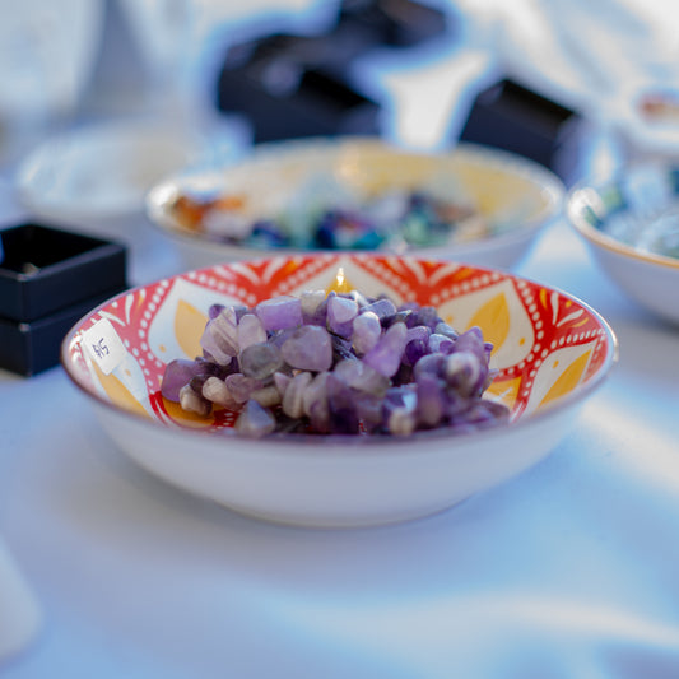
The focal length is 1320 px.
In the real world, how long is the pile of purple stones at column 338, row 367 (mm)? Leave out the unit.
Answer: 79
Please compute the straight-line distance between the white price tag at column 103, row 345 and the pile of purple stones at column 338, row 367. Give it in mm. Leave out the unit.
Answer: 69
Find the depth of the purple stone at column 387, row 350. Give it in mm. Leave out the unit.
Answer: 320
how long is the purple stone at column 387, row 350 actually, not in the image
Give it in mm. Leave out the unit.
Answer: 13
